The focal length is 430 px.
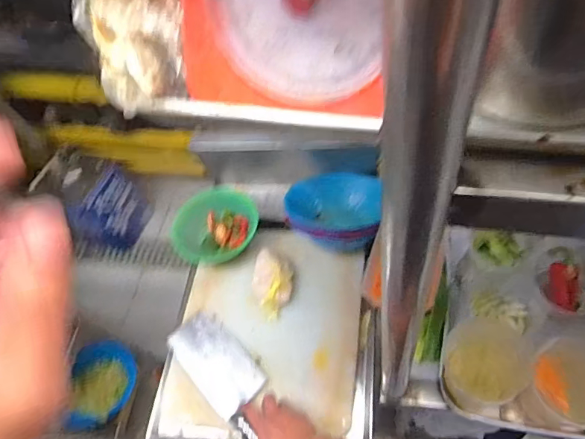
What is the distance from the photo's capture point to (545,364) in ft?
1.830

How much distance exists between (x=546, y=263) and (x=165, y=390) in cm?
69.5

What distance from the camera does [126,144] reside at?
1.808 m

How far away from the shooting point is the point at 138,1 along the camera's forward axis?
9.99 inches

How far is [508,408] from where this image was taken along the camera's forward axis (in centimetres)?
57.8

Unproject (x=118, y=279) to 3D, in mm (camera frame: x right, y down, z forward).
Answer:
(-664, 238, 1777)

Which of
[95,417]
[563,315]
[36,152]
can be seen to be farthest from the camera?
[36,152]

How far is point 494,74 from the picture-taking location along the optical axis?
0.218 meters

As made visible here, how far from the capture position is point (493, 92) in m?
0.222

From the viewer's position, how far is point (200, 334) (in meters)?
0.839

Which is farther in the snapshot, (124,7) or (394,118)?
(124,7)

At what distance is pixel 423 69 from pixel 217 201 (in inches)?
31.54

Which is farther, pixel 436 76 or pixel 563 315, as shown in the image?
pixel 563 315

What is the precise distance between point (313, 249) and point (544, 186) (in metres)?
0.659

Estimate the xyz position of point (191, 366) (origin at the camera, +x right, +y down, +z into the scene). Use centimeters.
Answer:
(-17.8, 26.7, 80.3)

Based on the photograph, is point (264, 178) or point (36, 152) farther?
point (36, 152)

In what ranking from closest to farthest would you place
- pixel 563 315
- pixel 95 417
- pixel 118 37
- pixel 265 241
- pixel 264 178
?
pixel 118 37
pixel 563 315
pixel 265 241
pixel 264 178
pixel 95 417

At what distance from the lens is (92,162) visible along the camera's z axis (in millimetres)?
1713

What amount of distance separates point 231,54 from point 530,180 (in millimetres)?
175

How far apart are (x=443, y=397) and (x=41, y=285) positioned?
0.616 meters

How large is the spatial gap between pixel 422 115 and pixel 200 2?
138 mm

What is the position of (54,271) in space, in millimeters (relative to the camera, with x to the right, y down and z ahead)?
(-78, 18, 156)

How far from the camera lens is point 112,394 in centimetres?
127.4
